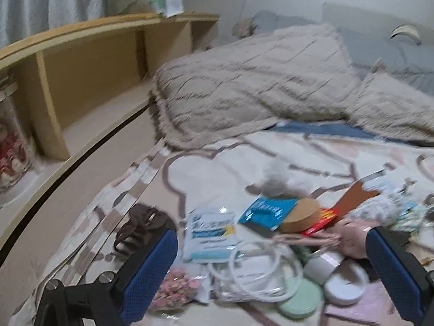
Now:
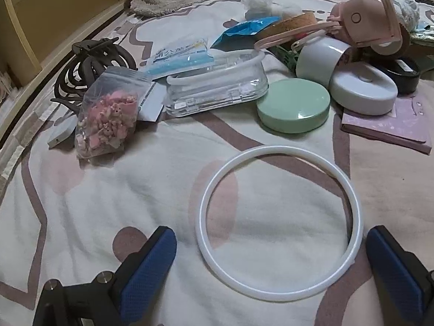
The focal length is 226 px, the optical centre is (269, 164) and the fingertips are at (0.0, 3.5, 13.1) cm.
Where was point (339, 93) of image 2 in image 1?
[328, 294]
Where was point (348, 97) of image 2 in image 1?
[333, 298]
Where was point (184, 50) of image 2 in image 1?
[218, 230]
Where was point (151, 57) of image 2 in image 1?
[188, 221]
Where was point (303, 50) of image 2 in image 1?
[310, 261]
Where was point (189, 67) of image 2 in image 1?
[226, 259]
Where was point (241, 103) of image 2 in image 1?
[268, 302]
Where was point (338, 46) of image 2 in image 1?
[334, 260]
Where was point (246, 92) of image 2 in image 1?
[271, 295]
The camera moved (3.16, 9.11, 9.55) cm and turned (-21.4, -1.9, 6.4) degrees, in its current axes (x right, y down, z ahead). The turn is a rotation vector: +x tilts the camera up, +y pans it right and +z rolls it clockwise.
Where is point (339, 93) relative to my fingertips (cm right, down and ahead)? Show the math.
Match in image 1: (328, 294)
Lens distortion: too large to triangulate
Estimated depth: about 14.2 cm
Right of the camera: about 4.7 cm
Down from the camera: about -4.7 cm
Offset = (right, down, depth) - fingertips = (4.7, -4.7, 14.2) - (0.0, 3.5, 13.1) = (4.7, -8.2, 1.1) cm
Between the fingers? no
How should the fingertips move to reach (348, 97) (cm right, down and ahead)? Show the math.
Match in image 1: (333, 298)
Lens distortion: too large to triangulate
Estimated depth: about 13.8 cm
Right of the camera: about 5.2 cm
Down from the camera: about -4.4 cm
Offset = (right, down, depth) - fingertips = (5.2, -4.4, 13.8) - (0.0, 3.5, 13.1) = (5.2, -7.9, 0.7) cm
Between the fingers? no
